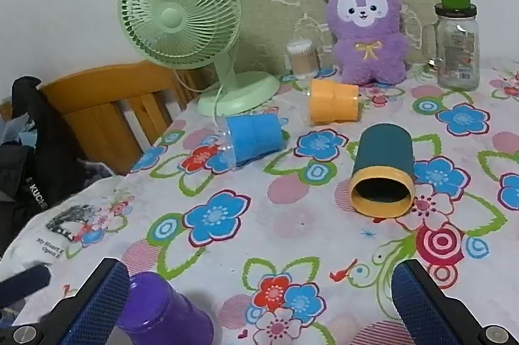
Q: Am I right that the orange cup is wider than 50 mm?
A: Yes
Q: The purple plush toy at pixel x=371, y=48 and the orange cup at pixel x=331, y=100: distance (mm)?
A: 156 mm
Q: Along the viewing direction, how far away is the orange cup (mm)?
A: 477 mm
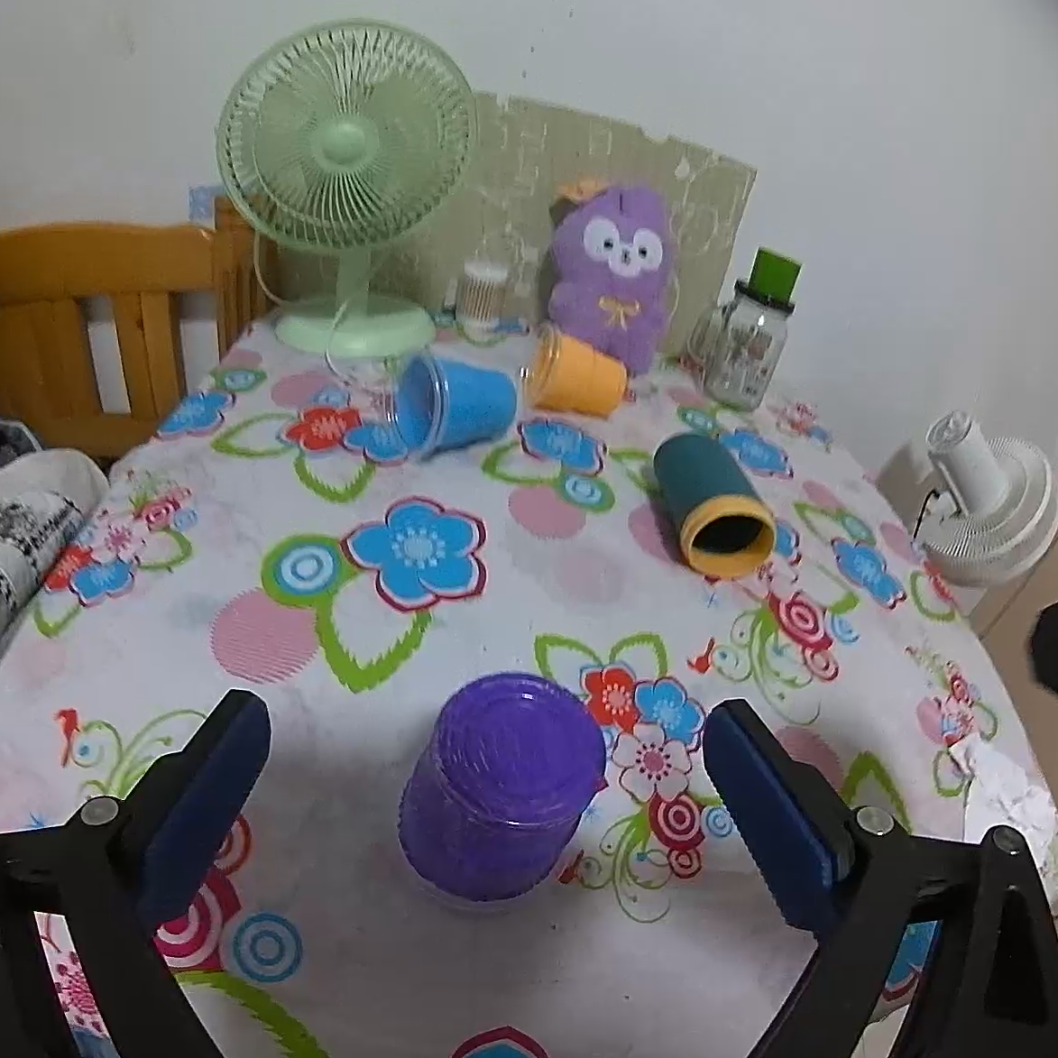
Q: The purple plush at pixel x=610, y=246 and the orange cup at pixel x=569, y=376: distance (mm)?
A: 206 mm
Q: Along the viewing direction, how far away is the orange cup at pixel x=569, y=376 (mm)?
A: 454 mm
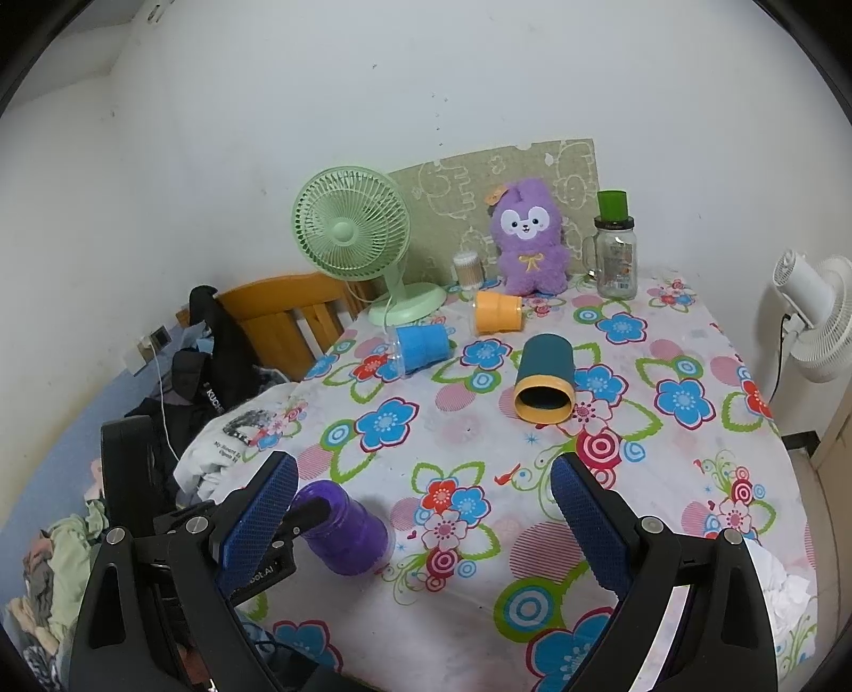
Q: The orange cup at pixel x=495, y=311 and the blue cup at pixel x=418, y=347: distance (mm)?
A: 130 mm
Q: Along the viewing direction, how far away is the blue cup at pixel x=418, y=347 (mm)?
A: 463 mm
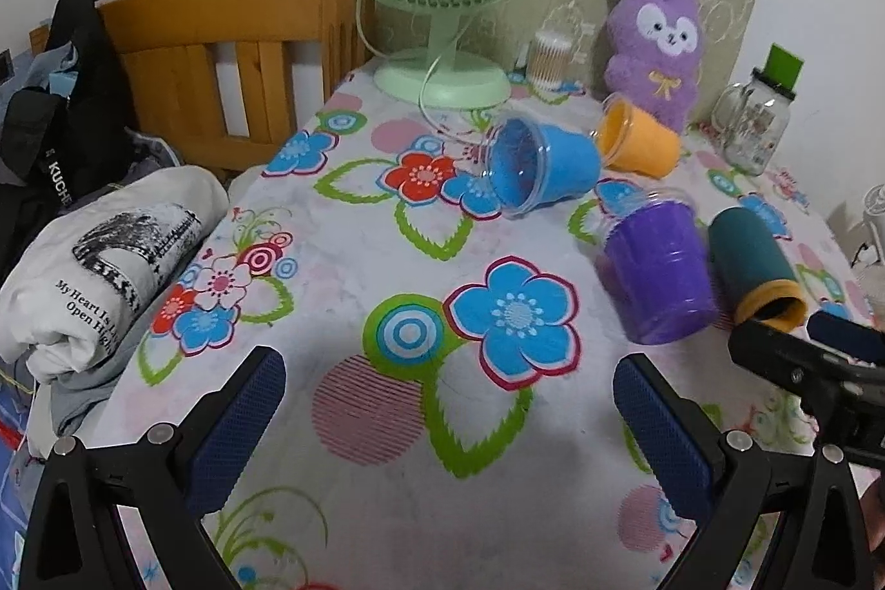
Q: The blue cup at pixel x=519, y=178 and the wooden headboard at pixel x=161, y=32: distance (mm)?
A: 689 mm
Q: Along the viewing direction, how far away is the wooden headboard (mm)?
A: 509 mm
